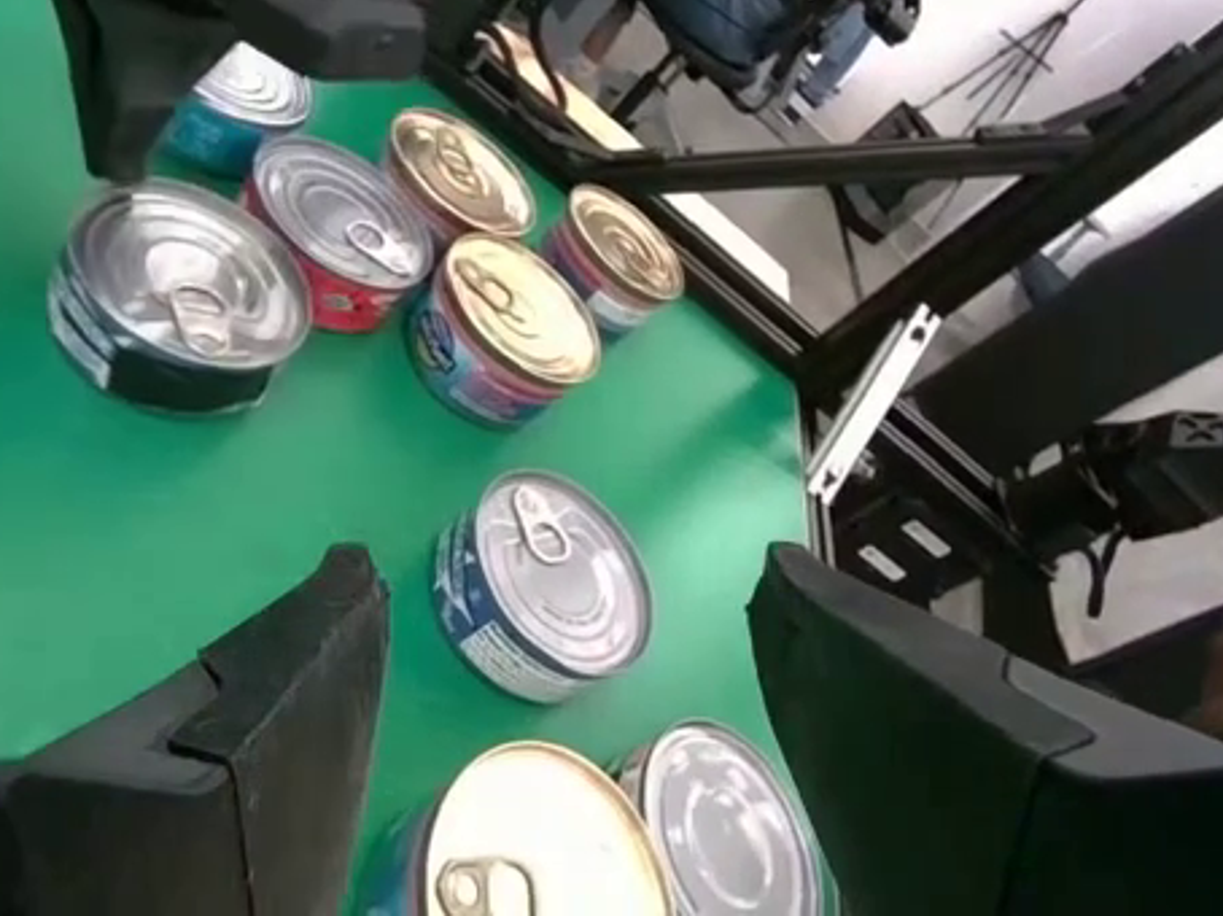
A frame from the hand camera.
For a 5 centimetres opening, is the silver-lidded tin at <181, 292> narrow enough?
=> no
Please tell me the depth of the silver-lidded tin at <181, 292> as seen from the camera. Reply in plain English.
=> The silver-lidded tin at <181, 292> appears at a camera distance of 297 millimetres.
